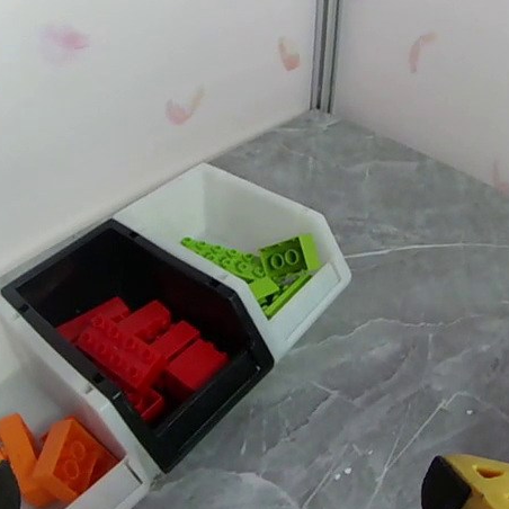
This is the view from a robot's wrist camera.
Operator: If the arm slides the small red studded plastic brick @ [201, 360] to the left in the image, does that move it toward or away from the orange lego @ [16, 444]?
A) away from
B) toward
Robot: B
Operator: In a list sorted by decreasing x-coordinate, would an object exactly at the image centre come before or after the black plastic bin @ [109, 262]?
A) after
B) before
Robot: B
Operator: The gripper is over the orange lego @ [16, 444] and must go to the small red studded plastic brick @ [201, 360]. Which way across the image should it move, right or left?
A) left
B) right
Robot: B
Operator: If you swept your eyes up from the bottom edge of the picture, which of the small red studded plastic brick @ [201, 360] or the bright green lego @ [294, 256] would you come to first?
A) the small red studded plastic brick
B) the bright green lego
Robot: A
